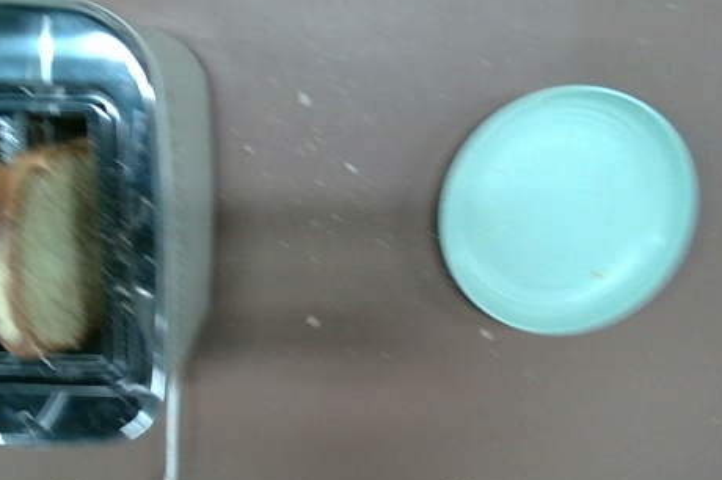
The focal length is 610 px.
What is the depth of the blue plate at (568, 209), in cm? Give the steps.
Real span ≈ 20.2 cm
Edges: (440, 210), (696, 210)
Apparent span = 696 − 440 = 256 px
Distance = focal length × real span ÷ apparent span = 610 × 20.2 ÷ 256 = 48.1 cm
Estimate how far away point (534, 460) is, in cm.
56.4
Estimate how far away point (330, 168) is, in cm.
48.6
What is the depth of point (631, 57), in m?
0.463
